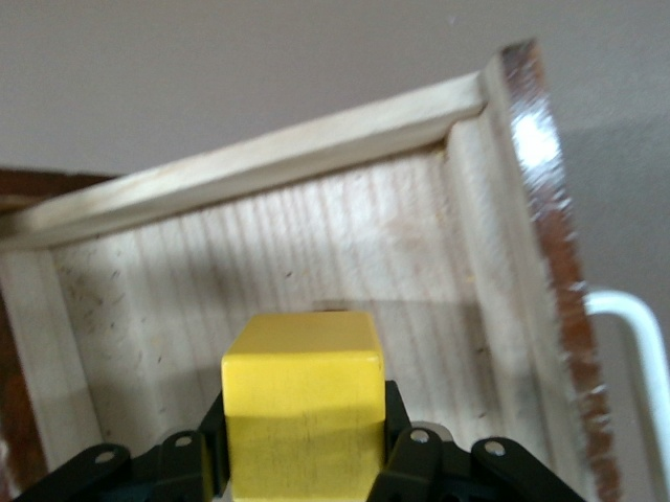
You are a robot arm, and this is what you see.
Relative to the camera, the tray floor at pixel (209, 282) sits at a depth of 0.198 m.
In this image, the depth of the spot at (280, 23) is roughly 0.295 m.
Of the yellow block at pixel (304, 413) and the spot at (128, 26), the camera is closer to the yellow block at pixel (304, 413).
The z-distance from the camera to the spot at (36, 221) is 0.167 m.
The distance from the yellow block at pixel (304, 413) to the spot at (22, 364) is 0.144 m.
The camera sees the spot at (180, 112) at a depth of 0.324 m.
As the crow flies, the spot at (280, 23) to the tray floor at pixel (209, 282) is 0.208 m.
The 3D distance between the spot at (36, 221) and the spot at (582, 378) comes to 0.213 m.
